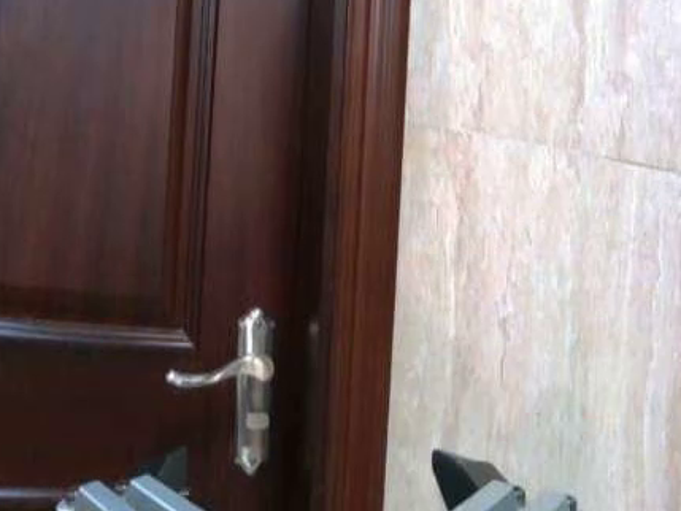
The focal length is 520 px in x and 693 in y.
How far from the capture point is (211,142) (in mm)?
579

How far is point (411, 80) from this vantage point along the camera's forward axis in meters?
0.56

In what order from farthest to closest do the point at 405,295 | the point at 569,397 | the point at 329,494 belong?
the point at 569,397 > the point at 405,295 > the point at 329,494

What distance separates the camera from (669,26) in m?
0.68

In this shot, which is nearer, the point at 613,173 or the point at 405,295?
the point at 405,295

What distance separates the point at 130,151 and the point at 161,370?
7.20 inches

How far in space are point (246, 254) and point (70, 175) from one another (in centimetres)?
20.0

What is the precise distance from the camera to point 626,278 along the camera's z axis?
2.120ft

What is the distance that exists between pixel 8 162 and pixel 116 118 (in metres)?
0.12

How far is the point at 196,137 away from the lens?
0.57 meters

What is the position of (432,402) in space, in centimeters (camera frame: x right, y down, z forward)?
(9.6, 11.6, 55.3)

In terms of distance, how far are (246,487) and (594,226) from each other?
461 mm

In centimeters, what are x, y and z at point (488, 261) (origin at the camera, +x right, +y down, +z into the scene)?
(15.9, 0.5, 58.2)

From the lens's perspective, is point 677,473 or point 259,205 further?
point 677,473

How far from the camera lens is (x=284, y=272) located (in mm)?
600

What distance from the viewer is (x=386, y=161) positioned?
20.72 inches

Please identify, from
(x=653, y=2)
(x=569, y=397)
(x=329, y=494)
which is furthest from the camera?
(x=653, y=2)

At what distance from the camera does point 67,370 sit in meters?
0.51

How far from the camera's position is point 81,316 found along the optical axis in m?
0.52

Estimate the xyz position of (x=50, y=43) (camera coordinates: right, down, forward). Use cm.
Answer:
(-30.8, -16.9, 52.4)

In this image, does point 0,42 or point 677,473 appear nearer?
point 0,42

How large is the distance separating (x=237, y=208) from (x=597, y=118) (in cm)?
42.6

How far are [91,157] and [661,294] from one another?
675 millimetres
